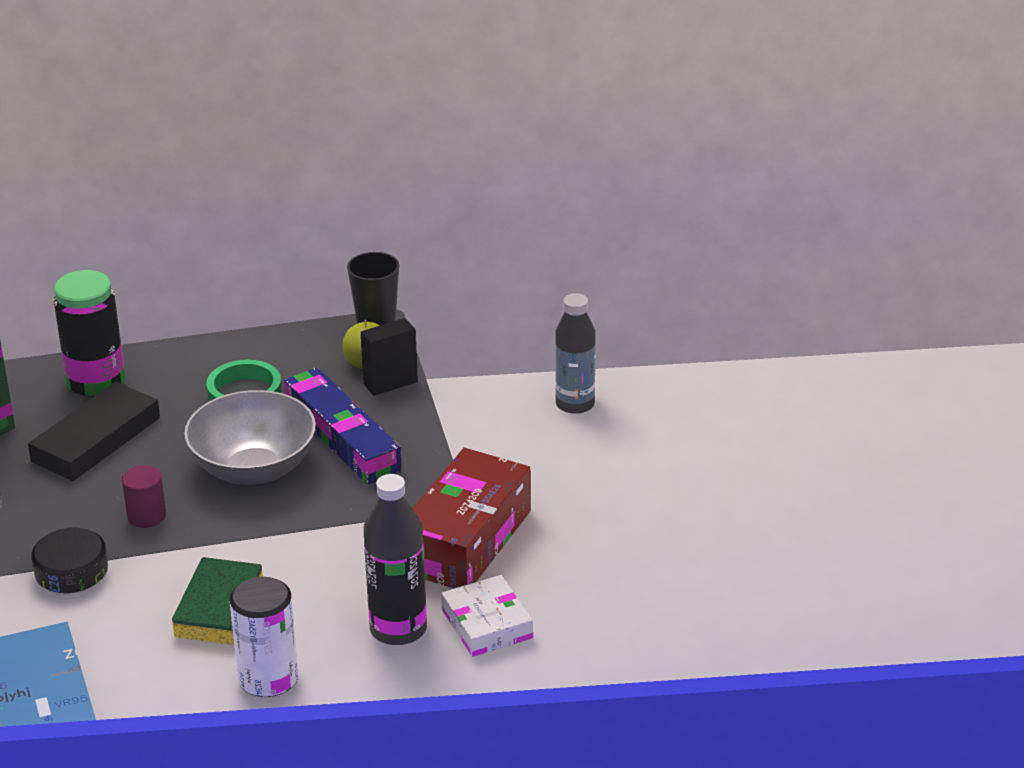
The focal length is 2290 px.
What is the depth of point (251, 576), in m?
2.616
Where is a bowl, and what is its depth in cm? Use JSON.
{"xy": [250, 436], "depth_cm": 286.1}
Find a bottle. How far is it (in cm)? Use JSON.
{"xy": [575, 357], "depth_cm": 286.1}
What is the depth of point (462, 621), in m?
2.549
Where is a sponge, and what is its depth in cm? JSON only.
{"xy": [211, 600], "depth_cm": 258.3}
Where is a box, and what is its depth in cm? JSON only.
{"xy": [94, 431], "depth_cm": 284.0}
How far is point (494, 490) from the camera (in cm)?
267.4
